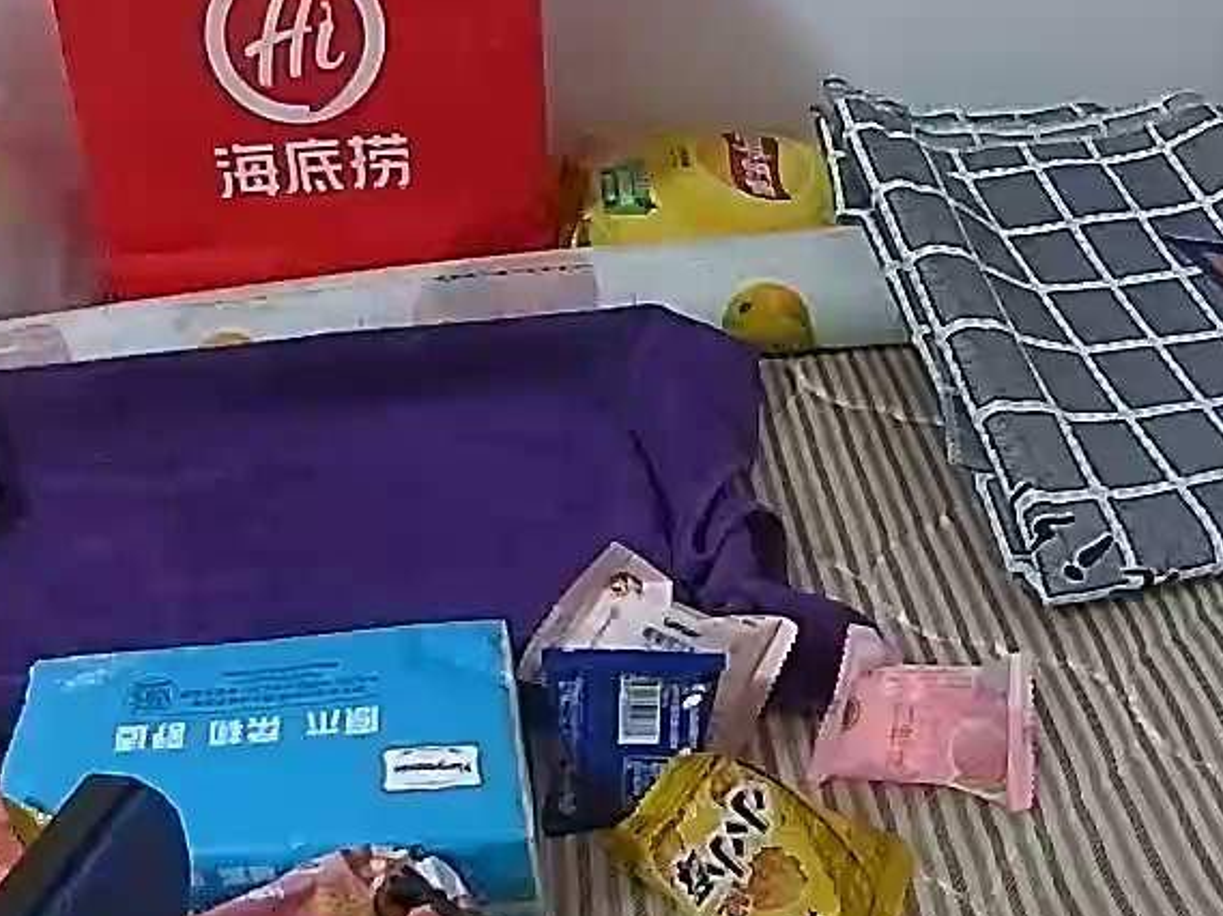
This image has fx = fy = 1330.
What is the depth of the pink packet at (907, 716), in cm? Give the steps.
Actual size ~ 6.8 cm
Opposite edges: (830, 706), (1034, 735)
Size in pixels = sqrt((1034 - 830)**2 + (735 - 706)**2) = 206 px
Distance = focal length * actual size / size in pixels = 1330 * 6.8 / 206 = 43.9 cm
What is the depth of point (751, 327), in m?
0.606
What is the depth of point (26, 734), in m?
0.341
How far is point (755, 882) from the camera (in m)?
0.341
